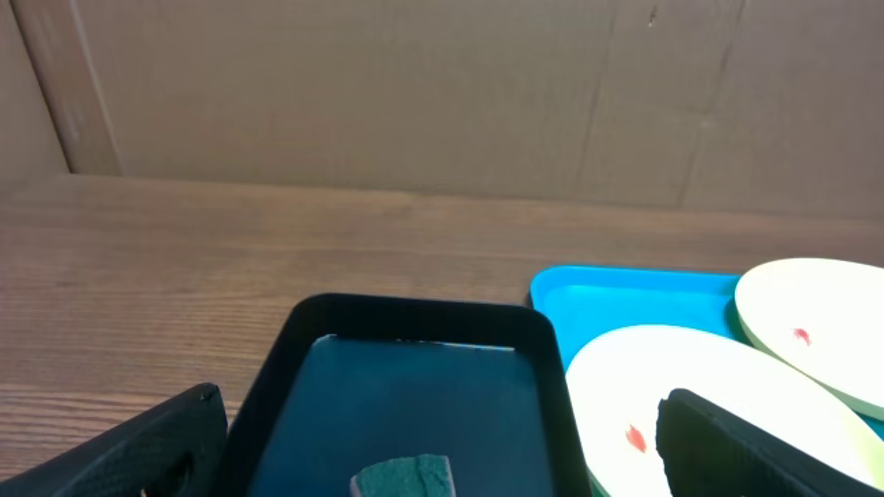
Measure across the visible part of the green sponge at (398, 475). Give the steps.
Actual span ~ 4.8 cm
Edges: (355, 475), (450, 475)
Span in the image = 450 - 355 = 95 px
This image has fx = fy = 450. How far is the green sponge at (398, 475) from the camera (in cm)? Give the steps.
Distance = focal length * actual span / span in the image = 450 * 4.8 / 95 = 22.7 cm
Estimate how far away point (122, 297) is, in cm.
38.7
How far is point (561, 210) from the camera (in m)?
0.590
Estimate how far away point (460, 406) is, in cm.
29.5
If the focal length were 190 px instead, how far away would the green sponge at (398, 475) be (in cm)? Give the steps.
Distance = focal length * actual span / span in the image = 190 * 4.8 / 95 = 9.6 cm
